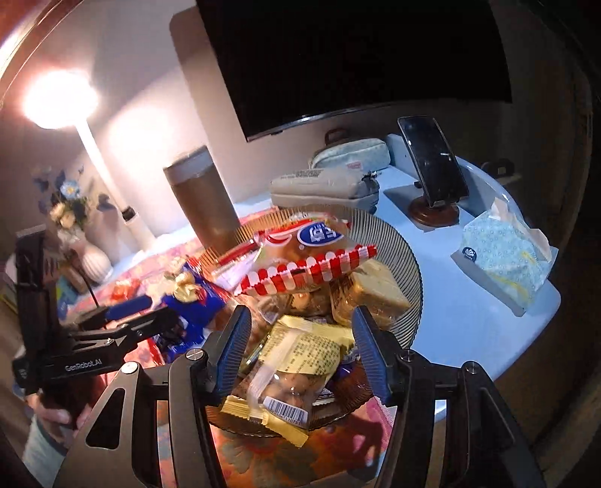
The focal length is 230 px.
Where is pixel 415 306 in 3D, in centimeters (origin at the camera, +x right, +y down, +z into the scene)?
(8.7, 4.1, 15.3)

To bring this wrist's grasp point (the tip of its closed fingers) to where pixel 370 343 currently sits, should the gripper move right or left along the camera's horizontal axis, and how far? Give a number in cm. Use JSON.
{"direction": "right", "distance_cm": 2.8}

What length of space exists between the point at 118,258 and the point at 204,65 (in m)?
0.62

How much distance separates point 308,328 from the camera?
166 millimetres

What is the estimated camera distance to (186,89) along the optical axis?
38.9 centimetres

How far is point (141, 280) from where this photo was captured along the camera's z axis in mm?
425

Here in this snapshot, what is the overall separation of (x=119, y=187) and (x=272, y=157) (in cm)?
43.2

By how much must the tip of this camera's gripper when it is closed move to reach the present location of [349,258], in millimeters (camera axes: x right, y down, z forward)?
(37, -31, 38)

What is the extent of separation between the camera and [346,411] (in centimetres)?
11.4

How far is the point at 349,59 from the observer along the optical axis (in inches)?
13.52

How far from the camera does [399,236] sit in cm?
20.3

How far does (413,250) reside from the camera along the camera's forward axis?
29.8cm

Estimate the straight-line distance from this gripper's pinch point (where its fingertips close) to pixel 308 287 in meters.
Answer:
0.05

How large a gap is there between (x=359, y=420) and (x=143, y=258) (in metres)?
0.53

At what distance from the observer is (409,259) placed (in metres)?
0.18

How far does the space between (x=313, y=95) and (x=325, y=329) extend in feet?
1.40

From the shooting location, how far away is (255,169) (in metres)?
0.55

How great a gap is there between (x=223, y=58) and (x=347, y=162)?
0.35 meters

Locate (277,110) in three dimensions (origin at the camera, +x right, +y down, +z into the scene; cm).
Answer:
(-4.1, -27.3, 39.1)

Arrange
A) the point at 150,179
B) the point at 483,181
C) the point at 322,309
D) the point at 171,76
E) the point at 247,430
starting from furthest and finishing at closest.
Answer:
the point at 150,179
the point at 171,76
the point at 483,181
the point at 322,309
the point at 247,430

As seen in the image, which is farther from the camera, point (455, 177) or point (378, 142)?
point (378, 142)

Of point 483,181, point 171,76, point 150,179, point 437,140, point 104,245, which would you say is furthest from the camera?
point 104,245

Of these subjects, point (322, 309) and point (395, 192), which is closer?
point (322, 309)

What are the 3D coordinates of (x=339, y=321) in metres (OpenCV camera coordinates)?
(0.032, 0.055, 0.173)

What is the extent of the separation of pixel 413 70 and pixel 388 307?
0.55 m

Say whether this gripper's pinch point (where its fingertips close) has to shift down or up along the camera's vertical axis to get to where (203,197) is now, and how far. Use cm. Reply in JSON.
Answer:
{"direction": "up", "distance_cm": 10.6}

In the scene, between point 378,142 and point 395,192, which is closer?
point 395,192
